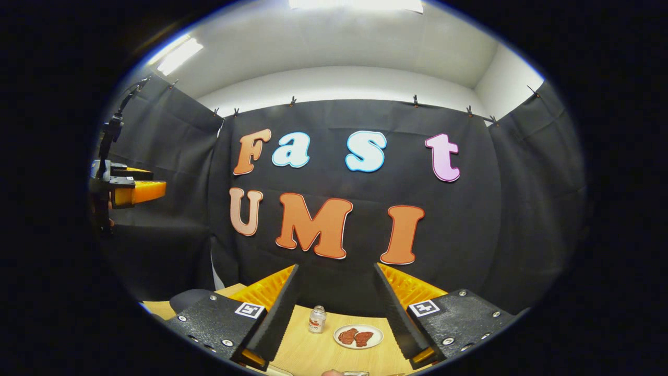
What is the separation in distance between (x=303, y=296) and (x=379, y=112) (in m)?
1.160

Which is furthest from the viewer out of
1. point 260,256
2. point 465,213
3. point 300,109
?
point 300,109

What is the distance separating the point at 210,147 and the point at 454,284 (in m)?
1.774

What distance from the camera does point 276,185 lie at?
0.822 meters

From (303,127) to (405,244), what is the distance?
33.07 inches

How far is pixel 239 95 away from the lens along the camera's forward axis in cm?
110.9

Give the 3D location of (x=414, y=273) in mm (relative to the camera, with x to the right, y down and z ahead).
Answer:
(344, 403, 590)

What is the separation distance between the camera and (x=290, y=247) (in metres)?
0.742

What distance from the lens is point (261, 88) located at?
1134 mm

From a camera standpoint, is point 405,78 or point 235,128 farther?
point 405,78

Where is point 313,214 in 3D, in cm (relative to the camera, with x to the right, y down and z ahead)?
(-9.5, 11.7, 74.0)

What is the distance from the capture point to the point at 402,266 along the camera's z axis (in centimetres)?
61.1

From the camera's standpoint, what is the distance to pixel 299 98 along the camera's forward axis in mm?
1099

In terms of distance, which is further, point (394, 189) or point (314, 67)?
point (314, 67)

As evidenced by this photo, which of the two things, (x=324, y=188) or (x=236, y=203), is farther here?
(x=236, y=203)

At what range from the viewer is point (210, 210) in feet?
2.976

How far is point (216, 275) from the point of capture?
81.5 cm

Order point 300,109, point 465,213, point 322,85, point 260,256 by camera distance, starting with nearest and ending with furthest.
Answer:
point 465,213
point 260,256
point 300,109
point 322,85

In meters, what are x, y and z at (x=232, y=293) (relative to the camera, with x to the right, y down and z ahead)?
(-0.563, 0.630, 0.628)

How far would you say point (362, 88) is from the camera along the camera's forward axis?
1.164 m

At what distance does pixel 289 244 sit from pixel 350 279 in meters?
0.338

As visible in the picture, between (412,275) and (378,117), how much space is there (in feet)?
2.899

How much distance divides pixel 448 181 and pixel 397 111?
0.494 meters
